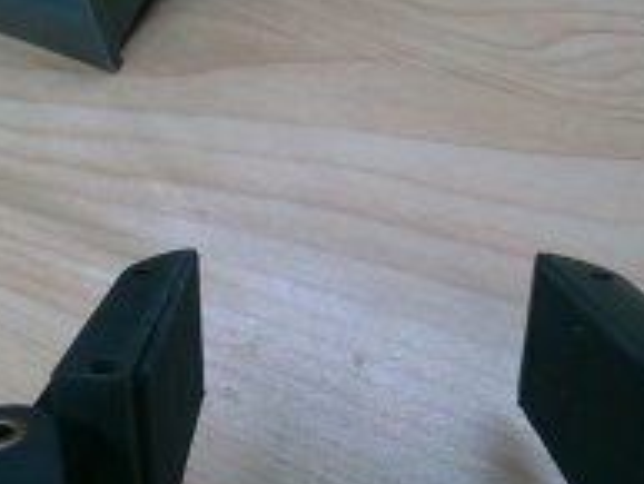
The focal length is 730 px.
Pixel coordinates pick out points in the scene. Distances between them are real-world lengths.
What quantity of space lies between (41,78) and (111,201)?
0.153 ft

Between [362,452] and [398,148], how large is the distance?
0.218 feet

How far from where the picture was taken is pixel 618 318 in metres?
0.081

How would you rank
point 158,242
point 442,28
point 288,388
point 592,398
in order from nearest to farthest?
1. point 592,398
2. point 288,388
3. point 158,242
4. point 442,28

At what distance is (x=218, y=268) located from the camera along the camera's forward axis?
0.141m

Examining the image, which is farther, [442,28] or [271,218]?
[442,28]

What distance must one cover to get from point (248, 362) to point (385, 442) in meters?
0.028

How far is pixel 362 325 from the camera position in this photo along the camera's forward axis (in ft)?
0.432

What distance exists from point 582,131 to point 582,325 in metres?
0.080

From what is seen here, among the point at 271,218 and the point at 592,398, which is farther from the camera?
the point at 271,218

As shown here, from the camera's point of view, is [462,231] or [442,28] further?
[442,28]

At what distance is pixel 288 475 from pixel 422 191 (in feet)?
0.207

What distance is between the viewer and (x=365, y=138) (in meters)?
0.158

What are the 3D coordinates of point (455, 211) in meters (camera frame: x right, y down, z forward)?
(0.026, -0.006, 0.145)

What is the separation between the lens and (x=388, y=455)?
118 mm

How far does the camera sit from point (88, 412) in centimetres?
7.1

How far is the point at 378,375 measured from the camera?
0.126m

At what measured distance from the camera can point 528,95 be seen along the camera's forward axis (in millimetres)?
162

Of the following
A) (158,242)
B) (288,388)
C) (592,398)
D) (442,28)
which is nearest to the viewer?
(592,398)

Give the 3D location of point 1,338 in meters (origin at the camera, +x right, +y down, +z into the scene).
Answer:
(-0.061, 0.018, 0.136)

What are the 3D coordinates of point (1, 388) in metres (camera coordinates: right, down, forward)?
(-0.059, 0.027, 0.130)

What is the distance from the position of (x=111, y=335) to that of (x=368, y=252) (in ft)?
0.230

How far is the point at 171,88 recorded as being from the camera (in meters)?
0.171
